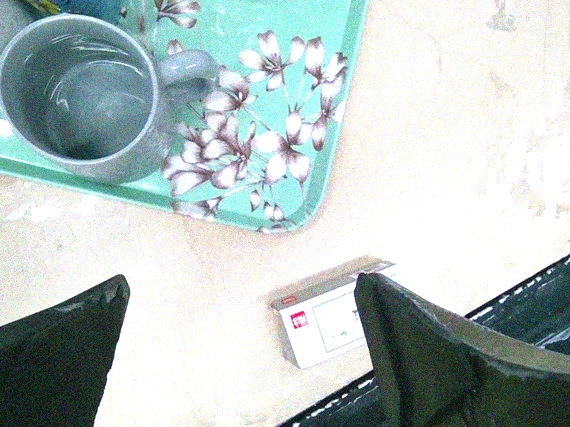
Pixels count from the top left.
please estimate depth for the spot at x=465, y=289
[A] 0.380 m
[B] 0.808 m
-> A
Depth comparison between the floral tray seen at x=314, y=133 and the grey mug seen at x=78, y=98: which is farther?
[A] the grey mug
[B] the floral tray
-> B
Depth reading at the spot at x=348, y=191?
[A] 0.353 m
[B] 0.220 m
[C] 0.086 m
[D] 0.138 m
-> A
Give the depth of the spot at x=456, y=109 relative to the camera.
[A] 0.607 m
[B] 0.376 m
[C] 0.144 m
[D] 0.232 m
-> B
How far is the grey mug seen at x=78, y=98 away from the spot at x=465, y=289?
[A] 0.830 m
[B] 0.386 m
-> B
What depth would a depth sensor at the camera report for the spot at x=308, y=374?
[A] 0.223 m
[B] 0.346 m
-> B
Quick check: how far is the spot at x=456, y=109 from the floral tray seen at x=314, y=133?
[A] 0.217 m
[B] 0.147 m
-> B
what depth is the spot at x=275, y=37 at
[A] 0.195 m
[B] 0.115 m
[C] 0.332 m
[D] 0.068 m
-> C
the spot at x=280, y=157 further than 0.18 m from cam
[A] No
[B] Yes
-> B
